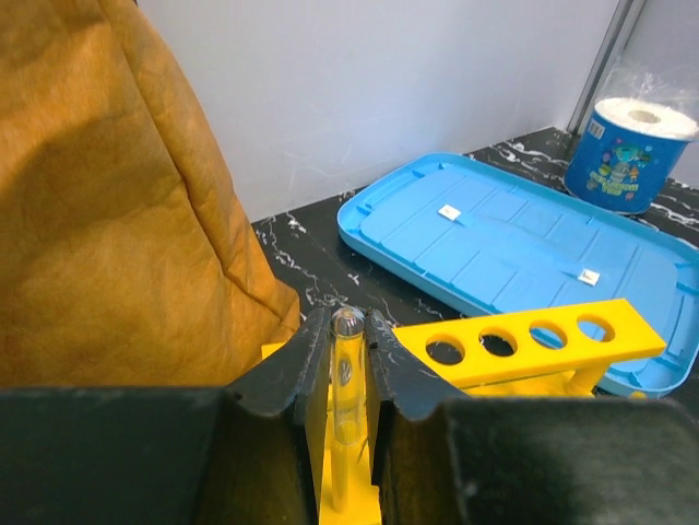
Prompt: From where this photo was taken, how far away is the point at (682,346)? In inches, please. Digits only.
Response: 13.8

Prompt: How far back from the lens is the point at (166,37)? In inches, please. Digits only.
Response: 12.6

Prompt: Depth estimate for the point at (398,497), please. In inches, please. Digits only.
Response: 2.5

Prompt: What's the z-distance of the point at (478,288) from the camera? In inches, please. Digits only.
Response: 15.5

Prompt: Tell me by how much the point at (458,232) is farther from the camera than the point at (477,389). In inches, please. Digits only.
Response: 6.2

